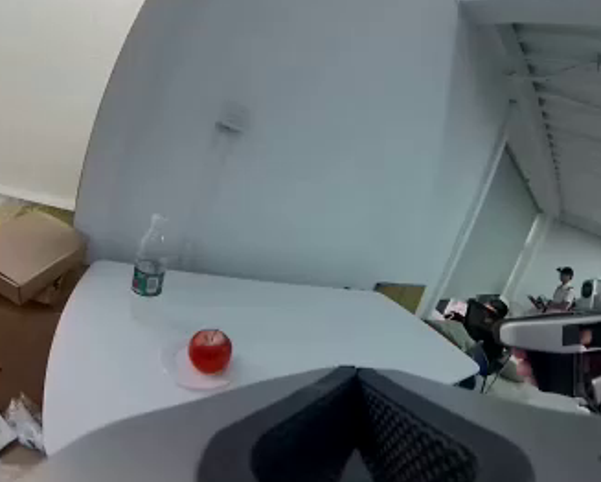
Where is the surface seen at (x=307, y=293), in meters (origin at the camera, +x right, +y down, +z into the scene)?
(0.024, 0.188, 0.988)

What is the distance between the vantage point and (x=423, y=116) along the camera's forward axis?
4.001 feet

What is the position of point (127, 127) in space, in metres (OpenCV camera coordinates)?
(-0.464, -0.292, 0.671)

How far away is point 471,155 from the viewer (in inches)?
63.17

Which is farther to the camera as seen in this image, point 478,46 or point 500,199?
point 500,199

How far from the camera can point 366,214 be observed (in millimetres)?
1261

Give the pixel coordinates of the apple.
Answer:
[208, 350]

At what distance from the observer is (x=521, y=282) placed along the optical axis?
165.86 inches

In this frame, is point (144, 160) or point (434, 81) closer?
point (144, 160)

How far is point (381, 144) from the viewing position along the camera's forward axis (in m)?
1.149

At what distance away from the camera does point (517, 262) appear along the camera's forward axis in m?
4.144

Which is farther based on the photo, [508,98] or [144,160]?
[508,98]

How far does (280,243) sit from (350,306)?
354 millimetres

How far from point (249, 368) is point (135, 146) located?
631 millimetres

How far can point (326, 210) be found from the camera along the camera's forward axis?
1128 mm

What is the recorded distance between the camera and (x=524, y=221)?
356.8 centimetres

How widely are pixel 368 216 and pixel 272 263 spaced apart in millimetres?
509

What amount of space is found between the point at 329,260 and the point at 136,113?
91.3 centimetres
